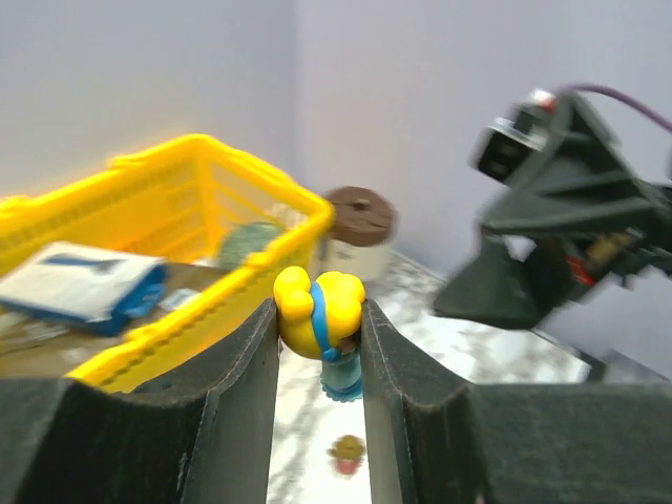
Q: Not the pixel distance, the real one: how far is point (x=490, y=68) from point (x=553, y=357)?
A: 48.9 centimetres
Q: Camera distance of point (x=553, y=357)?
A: 70.8 centimetres
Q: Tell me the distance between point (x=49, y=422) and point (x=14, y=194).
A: 65.8 centimetres
